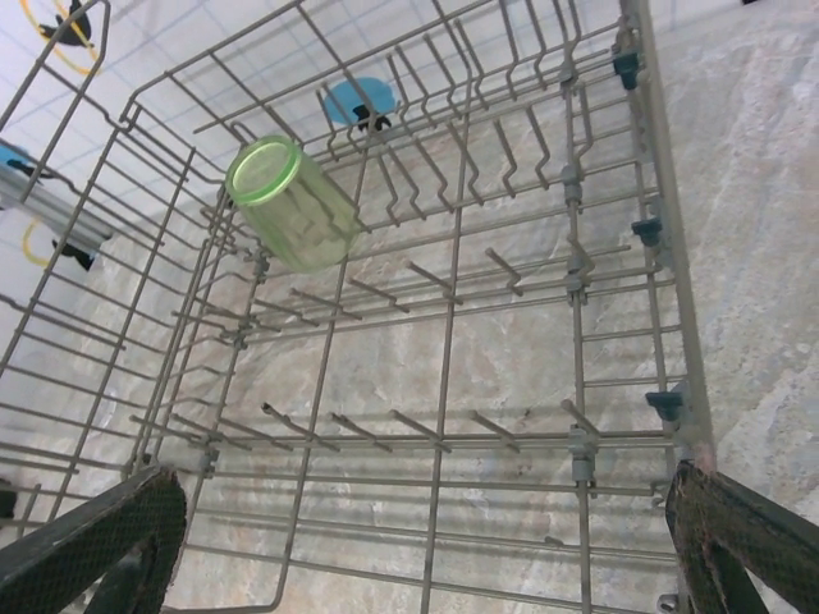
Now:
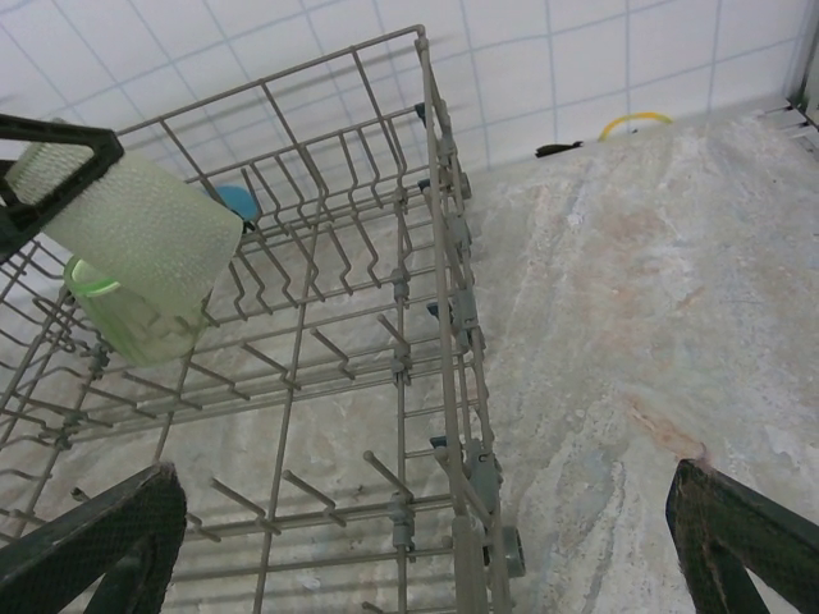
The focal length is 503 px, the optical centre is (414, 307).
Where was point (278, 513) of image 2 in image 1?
[445, 432]
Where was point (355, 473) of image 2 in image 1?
[520, 397]
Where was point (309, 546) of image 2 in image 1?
[475, 466]
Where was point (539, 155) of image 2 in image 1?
[747, 1]
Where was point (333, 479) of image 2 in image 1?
[496, 401]
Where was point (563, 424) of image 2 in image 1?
[779, 359]
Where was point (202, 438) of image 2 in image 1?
[360, 349]
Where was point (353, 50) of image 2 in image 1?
out of view
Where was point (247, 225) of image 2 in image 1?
[383, 121]
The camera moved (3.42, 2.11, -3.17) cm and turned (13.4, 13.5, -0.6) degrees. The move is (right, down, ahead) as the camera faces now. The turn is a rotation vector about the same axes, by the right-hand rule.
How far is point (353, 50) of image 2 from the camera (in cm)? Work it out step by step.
Same point in image 1: out of view, so can't triangulate
Estimated depth ≈ 44.1 cm
